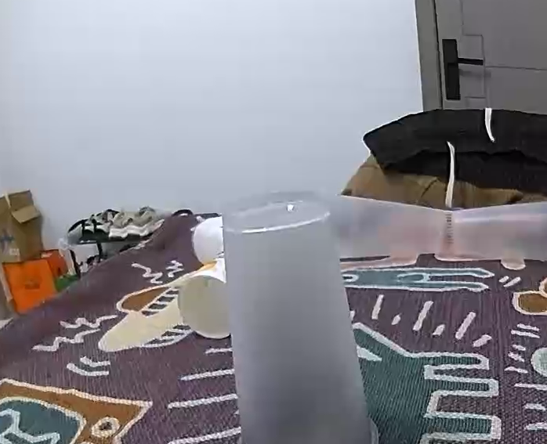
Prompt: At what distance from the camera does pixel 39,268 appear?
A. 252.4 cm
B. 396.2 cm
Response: A.

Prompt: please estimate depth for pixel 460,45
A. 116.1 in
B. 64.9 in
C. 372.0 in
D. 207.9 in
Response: B.

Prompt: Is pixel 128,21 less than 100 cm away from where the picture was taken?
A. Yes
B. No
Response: B.

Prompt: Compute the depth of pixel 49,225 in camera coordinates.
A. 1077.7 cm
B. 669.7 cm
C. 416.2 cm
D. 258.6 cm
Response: D.

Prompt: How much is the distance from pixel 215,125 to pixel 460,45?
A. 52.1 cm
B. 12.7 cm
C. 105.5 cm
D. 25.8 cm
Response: C.

